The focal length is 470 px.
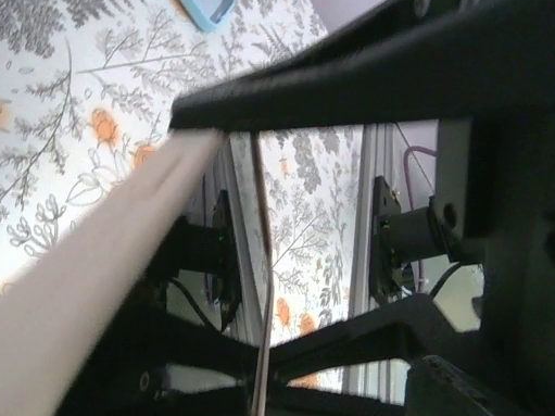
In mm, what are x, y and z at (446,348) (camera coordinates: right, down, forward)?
(49, 41, 141)

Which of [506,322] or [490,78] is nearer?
[490,78]

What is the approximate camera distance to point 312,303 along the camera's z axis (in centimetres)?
42.8

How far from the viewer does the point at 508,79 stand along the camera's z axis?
8.0 centimetres

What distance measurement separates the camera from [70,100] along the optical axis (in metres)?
0.26

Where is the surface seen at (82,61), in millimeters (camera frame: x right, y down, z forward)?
(-118, -88, 273)

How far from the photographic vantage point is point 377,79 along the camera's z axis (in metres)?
0.08

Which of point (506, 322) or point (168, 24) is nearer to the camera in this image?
point (506, 322)

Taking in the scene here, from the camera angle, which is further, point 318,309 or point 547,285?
point 318,309

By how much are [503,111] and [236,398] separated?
8.7 centimetres

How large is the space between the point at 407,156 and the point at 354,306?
428mm

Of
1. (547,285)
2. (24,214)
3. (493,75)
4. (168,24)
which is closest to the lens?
(493,75)

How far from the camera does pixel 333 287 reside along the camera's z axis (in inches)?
18.70

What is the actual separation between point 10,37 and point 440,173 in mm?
222

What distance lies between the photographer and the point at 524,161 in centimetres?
11.7

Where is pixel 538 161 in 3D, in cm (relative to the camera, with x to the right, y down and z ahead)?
(5.8, -1.0, 11.2)

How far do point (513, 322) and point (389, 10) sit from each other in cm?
8.4

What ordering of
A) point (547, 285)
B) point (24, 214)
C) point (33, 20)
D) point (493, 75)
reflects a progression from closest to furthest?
1. point (493, 75)
2. point (547, 285)
3. point (24, 214)
4. point (33, 20)

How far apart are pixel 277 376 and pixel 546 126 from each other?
3.62 inches

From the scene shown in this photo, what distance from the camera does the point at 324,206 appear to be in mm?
509

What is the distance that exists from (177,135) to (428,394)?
0.07 metres

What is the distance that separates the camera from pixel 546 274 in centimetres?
10.9

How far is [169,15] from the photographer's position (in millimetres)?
366
